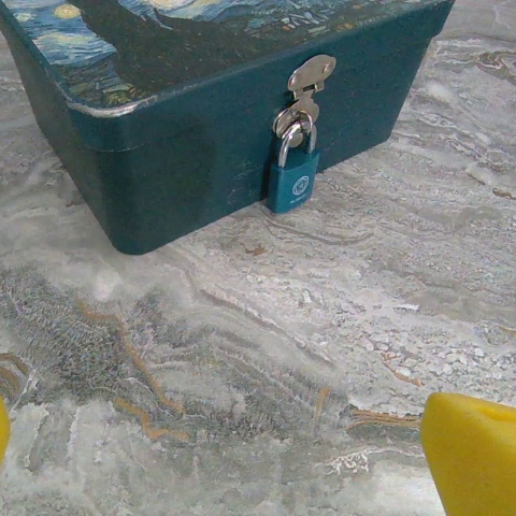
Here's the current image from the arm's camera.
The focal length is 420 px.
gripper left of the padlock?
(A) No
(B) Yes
(B)
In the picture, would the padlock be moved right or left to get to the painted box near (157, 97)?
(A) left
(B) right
(A)
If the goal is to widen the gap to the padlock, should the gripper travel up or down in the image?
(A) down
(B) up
(A)
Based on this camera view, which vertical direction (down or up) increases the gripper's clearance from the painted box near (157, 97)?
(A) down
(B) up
(A)
